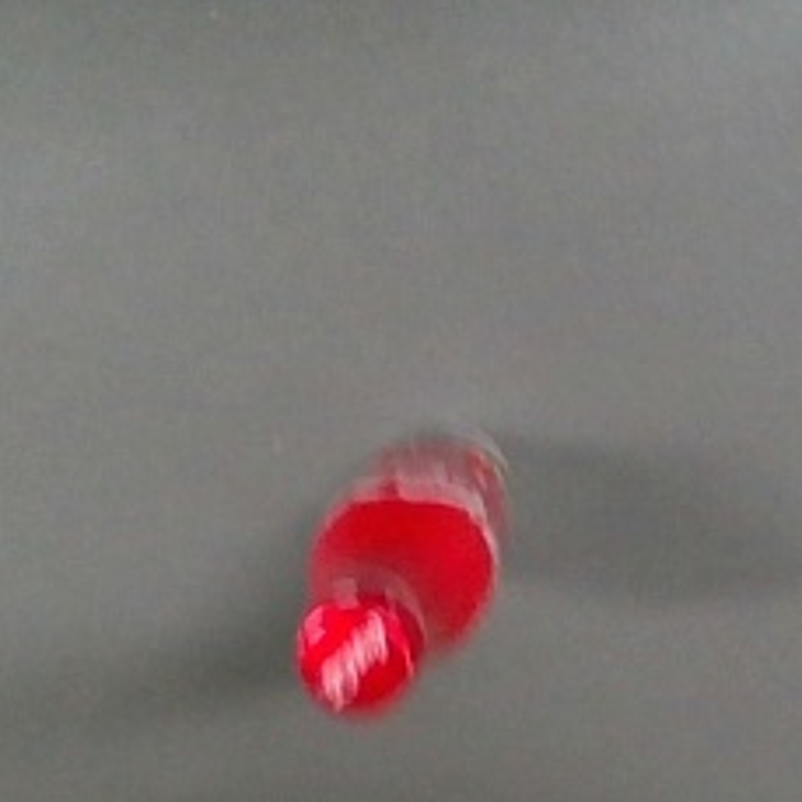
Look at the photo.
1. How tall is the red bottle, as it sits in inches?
6.9 in.
